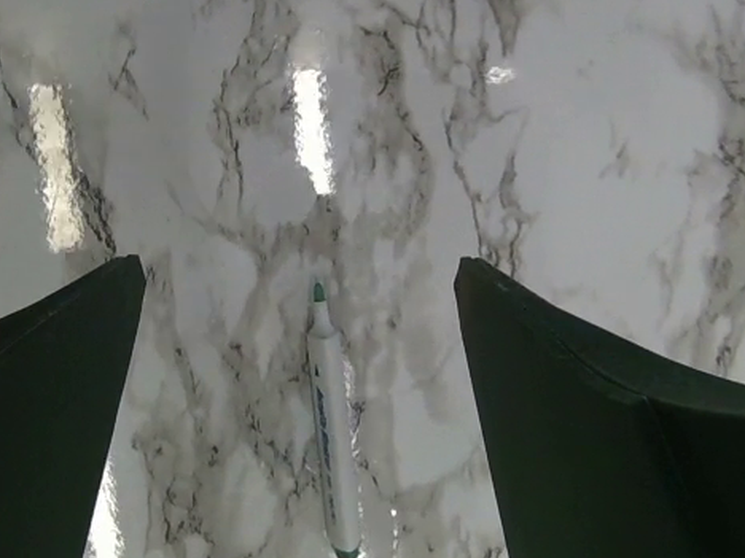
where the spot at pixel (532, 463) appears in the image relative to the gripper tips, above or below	Below.
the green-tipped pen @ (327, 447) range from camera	25 cm.
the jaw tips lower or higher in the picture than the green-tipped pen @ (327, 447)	Higher.
